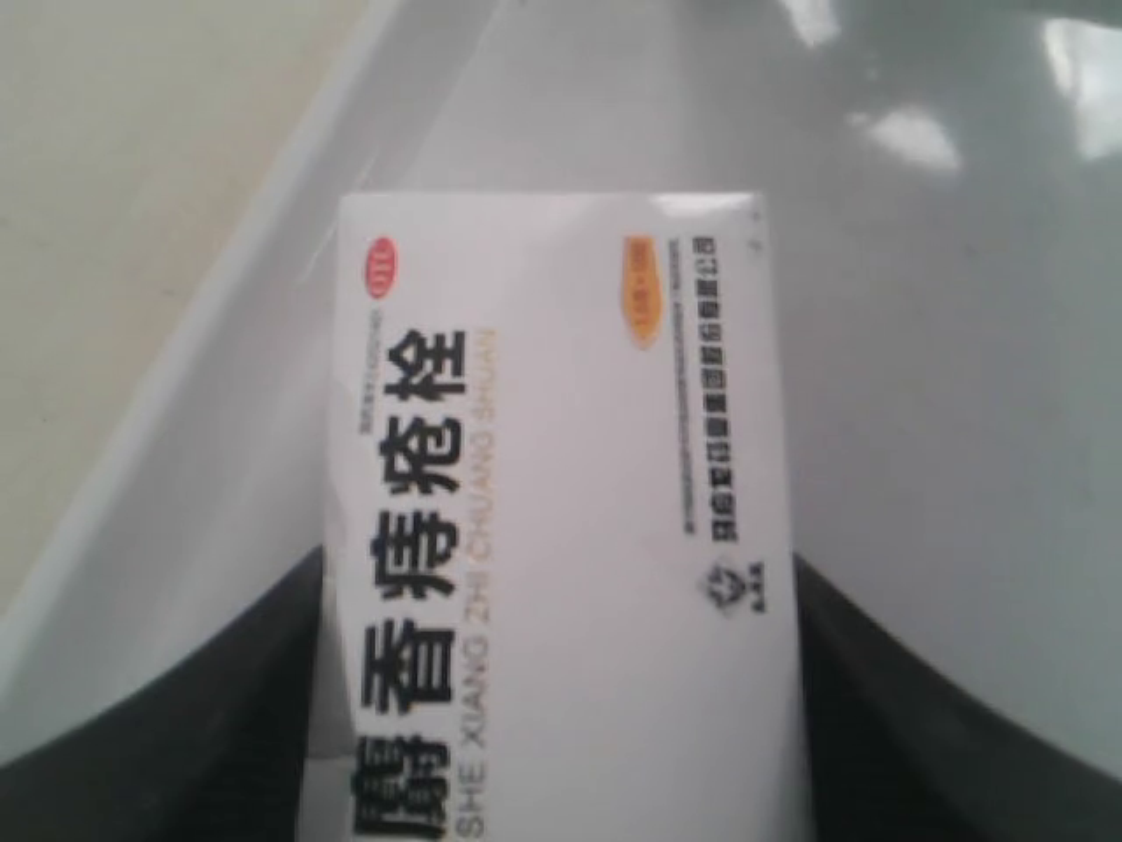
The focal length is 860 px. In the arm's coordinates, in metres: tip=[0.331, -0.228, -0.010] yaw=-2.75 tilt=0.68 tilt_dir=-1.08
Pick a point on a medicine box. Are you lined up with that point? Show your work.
Medicine box: pixel (561, 528)
Spot straight below the gripper: (569, 612)
Error right in the picture: about 0.000 m
Error up in the picture: about 0.008 m
Picture right, in the arm's axes = (cos(yaw), sin(yaw)) = (cos(-2.75), sin(-2.75)) = (-0.924, -0.382)
Picture up, in the arm's axes = (-sin(yaw), cos(yaw)) = (0.382, -0.924)
Move = error right * picture right + error up * picture up = 0.000 * (-0.924, -0.382) + 0.008 * (0.382, -0.924) = (0.003, -0.007) m
Goal = tip + move = (0.331, -0.228) + (0.003, -0.007) = (0.334, -0.235) m
Length of the move = sqrt(0.003^2 + (-0.007)^2) = 0.008 m
Lined up (within 0.02 m)? 0.008 < 0.02, so yes
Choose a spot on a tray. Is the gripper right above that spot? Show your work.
Tray: pixel (947, 351)
Spot straight below the gripper: (569, 612)
Error right in the picture: about 0.061 m
Error up in the picture: about 0.042 m
Picture right, in the arm's axes = (cos(yaw), sin(yaw)) = (cos(-2.75), sin(-2.75)) = (-0.924, -0.382)
Picture up, in the arm's axes = (-sin(yaw), cos(yaw)) = (0.382, -0.924)
Move = error right * picture right + error up * picture up = 0.061 * (-0.924, -0.382) + 0.042 * (0.382, -0.924) = (-0.040, -0.062) m
Goal = tip + move = (0.331, -0.228) + (-0.040, -0.062) = (0.291, -0.290) m
Length of the move = sqrt((-0.040)^2 + (-0.062)^2) = 0.074 m
Lined up (within 0.02 m)? 0.074 >= 0.02, so no
